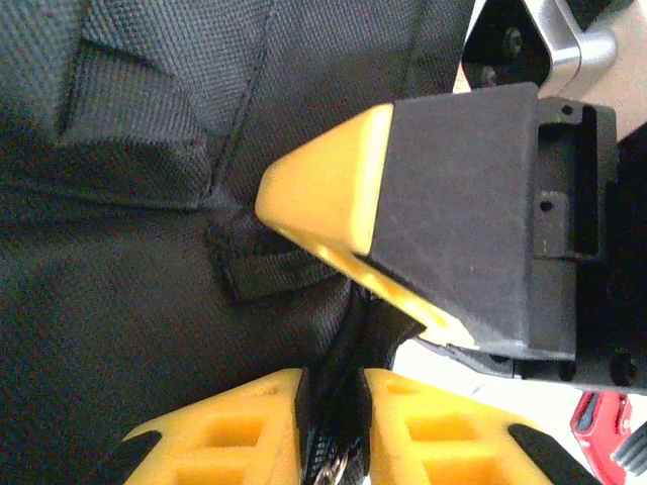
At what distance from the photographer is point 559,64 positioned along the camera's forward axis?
0.377ft

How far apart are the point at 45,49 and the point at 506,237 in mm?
92

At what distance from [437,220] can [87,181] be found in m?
0.077

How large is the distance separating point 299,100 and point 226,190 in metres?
0.031

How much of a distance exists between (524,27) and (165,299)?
13.4 centimetres

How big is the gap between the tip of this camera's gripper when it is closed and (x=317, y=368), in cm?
1.6

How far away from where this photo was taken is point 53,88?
7.3 cm

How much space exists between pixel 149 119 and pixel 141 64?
0.012m

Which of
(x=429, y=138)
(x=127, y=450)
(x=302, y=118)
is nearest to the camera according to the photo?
(x=127, y=450)

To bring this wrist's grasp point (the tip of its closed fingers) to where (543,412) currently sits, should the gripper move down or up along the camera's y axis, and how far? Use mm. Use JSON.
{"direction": "down", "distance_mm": 106}

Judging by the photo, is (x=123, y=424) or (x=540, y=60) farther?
(x=540, y=60)

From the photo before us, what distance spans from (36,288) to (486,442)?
92 millimetres

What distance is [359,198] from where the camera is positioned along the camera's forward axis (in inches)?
3.19

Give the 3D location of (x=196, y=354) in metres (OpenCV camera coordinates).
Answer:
(-0.034, 0.029, 0.102)

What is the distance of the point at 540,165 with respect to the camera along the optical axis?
0.317 ft

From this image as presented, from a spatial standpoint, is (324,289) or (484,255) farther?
(324,289)

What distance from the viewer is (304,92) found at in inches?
4.15

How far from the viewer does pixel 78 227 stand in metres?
0.088

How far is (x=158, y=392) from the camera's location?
0.322 ft

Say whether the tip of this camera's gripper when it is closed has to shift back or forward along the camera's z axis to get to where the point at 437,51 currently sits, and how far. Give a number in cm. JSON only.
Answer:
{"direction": "forward", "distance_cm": 2.5}

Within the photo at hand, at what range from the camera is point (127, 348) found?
3.69 inches

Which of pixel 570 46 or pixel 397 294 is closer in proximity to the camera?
pixel 397 294

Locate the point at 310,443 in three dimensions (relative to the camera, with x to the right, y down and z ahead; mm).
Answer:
(-4, 49, 95)

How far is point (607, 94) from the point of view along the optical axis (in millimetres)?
124

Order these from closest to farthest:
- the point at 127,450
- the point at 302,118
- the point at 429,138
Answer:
the point at 127,450
the point at 429,138
the point at 302,118

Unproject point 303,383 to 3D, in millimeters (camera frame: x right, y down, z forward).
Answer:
(-5, 29, 83)

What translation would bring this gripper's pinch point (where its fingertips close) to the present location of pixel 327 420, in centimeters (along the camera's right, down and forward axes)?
(-0.2, 1.1, 0.7)
